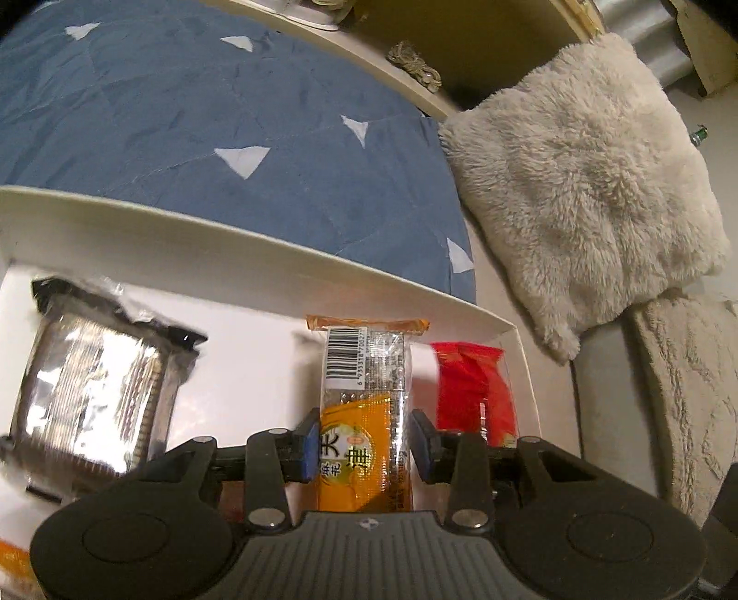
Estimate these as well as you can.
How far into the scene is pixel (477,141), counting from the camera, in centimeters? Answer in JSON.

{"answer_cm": 34.0}

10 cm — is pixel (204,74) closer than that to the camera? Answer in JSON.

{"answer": false}

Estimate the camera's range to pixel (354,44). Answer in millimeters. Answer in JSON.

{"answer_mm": 353}

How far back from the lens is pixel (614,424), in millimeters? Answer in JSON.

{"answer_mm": 377}

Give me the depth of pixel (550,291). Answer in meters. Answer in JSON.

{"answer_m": 0.358}

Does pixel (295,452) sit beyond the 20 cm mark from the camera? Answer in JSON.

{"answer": false}

